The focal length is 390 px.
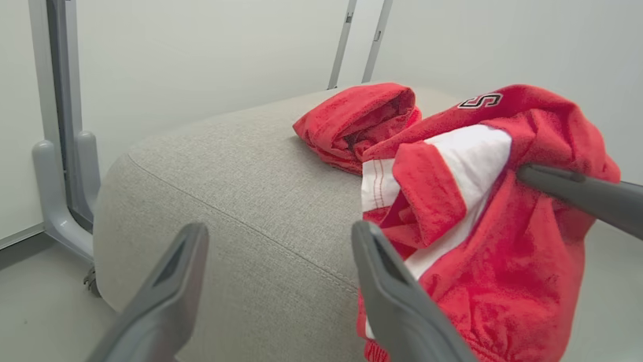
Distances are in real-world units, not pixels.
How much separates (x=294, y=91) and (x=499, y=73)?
0.66 meters

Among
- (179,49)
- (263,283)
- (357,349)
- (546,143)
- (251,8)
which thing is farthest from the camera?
(251,8)

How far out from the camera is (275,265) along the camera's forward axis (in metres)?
0.35

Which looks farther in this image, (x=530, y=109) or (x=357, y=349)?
(x=357, y=349)

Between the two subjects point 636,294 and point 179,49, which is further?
point 636,294

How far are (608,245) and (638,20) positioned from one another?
0.68m

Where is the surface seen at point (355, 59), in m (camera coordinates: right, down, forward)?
(0.134, -0.483, 1.577)

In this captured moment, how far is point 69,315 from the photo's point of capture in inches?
23.87

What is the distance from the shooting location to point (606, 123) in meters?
1.16

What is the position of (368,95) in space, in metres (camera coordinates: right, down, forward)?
(0.051, -0.093, 0.432)

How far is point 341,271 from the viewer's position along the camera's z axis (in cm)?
34.2

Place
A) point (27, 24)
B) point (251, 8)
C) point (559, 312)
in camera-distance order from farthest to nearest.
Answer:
point (251, 8) > point (27, 24) > point (559, 312)

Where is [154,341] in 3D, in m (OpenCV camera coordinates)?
(-0.031, 0.030, 0.068)

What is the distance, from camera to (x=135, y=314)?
0.07 metres

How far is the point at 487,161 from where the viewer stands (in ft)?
0.71

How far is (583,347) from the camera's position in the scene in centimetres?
82.7

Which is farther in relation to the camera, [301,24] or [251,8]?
[301,24]

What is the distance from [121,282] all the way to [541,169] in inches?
18.64

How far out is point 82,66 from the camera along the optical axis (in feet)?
2.13

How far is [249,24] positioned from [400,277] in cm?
103.7

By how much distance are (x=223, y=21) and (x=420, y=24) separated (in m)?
0.76

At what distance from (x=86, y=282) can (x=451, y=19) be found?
51.02 inches

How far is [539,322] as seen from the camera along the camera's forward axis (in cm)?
18.5
